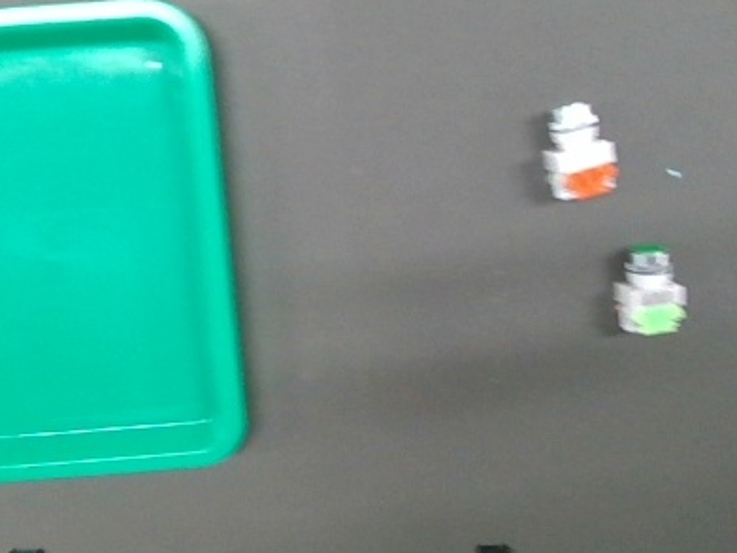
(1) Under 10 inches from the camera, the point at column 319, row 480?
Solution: no
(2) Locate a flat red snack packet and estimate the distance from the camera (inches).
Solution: not in the image
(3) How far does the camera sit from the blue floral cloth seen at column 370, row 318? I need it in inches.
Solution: not found
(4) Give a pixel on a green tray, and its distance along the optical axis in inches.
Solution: column 23, row 234, 20.3 inches
